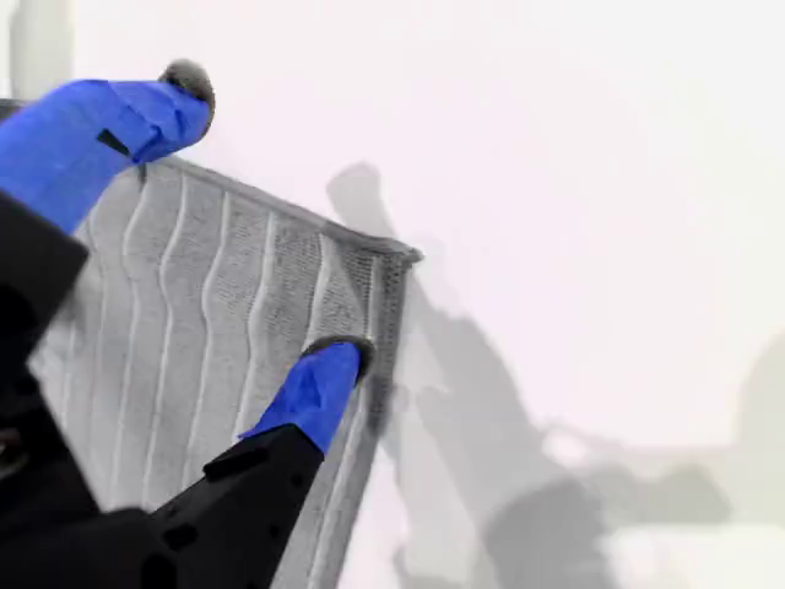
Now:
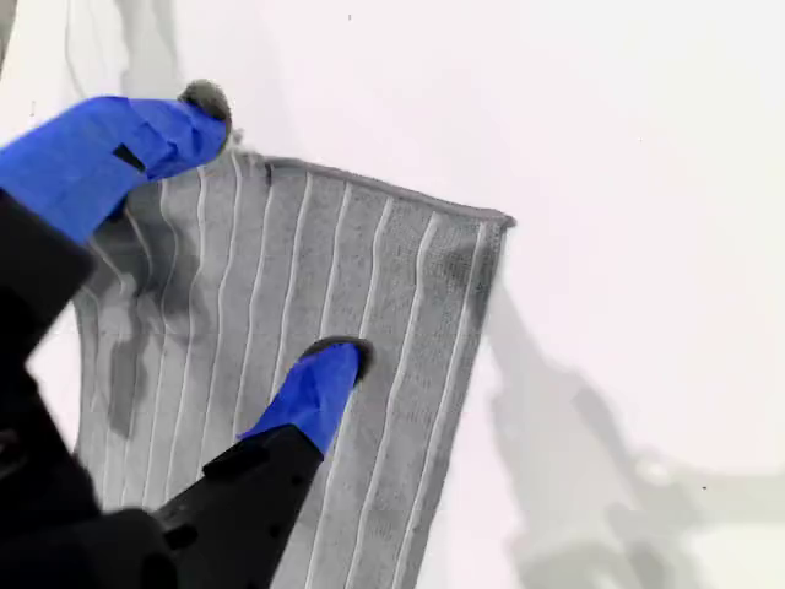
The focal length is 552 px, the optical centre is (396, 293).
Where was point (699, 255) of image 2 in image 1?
out of view
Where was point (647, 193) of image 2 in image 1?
out of view
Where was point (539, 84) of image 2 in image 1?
out of view
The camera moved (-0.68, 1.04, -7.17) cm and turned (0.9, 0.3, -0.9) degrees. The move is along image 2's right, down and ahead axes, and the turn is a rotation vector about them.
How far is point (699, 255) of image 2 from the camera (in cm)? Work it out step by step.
Match in image 1: out of view, so can't triangulate
Estimated depth ~ 14.2 cm
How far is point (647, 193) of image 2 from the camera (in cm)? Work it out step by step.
Match in image 1: out of view, so can't triangulate
Estimated depth ~ 14.7 cm
